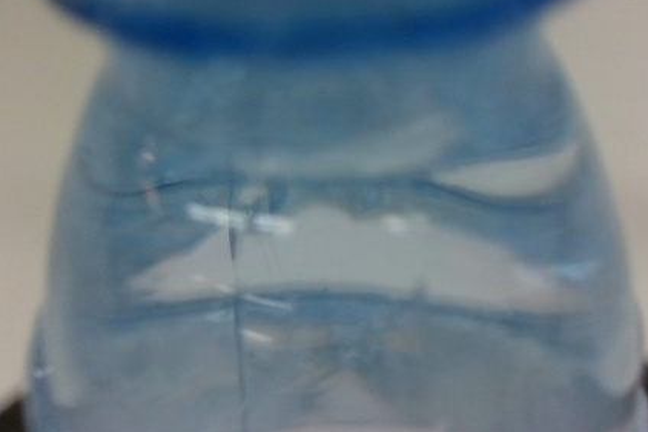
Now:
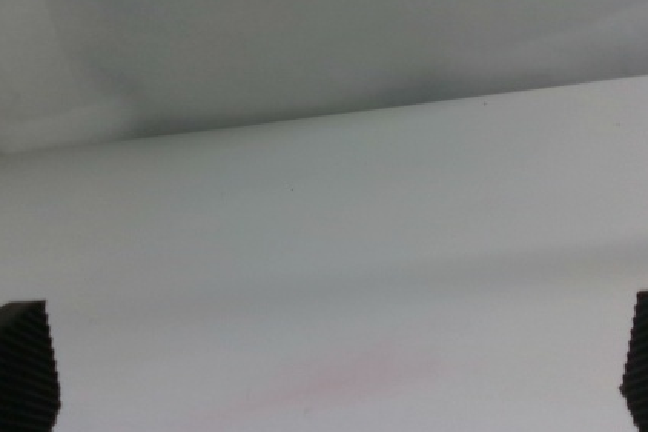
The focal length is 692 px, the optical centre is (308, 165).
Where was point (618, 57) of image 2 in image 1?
out of view
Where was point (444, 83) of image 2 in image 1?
out of view
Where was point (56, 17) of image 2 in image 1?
out of view
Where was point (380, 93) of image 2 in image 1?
out of view
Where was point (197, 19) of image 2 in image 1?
out of view
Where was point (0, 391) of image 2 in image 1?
on the gripper
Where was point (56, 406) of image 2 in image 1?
on the gripper
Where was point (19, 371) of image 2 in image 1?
on the gripper
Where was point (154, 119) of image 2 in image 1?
out of view
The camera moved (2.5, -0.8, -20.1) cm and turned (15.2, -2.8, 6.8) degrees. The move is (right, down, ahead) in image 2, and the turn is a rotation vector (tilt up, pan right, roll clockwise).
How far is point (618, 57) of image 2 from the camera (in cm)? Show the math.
In image 1: out of view, so can't triangulate
Depth by eye ~ 54.0 cm
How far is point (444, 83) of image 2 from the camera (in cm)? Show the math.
In image 1: out of view, so can't triangulate
Depth by eye ~ 55.5 cm
